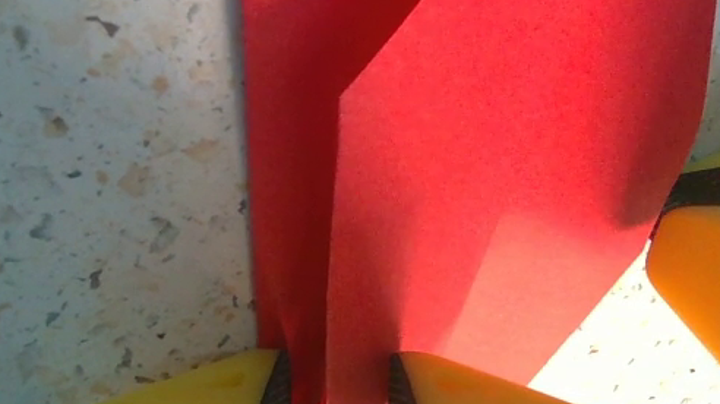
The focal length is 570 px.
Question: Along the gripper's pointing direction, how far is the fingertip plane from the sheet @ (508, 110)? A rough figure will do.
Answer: 2 cm

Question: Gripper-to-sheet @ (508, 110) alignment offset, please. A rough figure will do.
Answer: right by 3 cm and up by 4 cm

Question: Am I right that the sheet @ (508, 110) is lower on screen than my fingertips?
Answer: no

